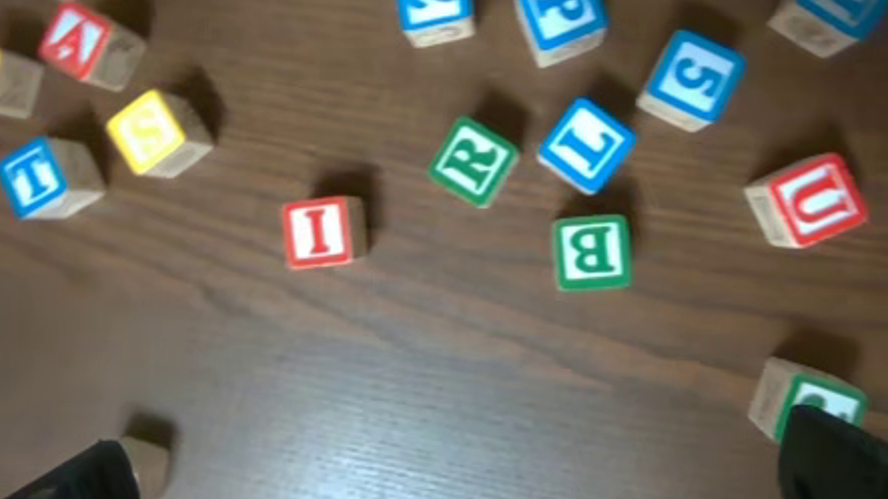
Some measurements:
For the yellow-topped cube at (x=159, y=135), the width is 3.9 centimeters.
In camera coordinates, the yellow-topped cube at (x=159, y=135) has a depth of 30.1 centimeters.
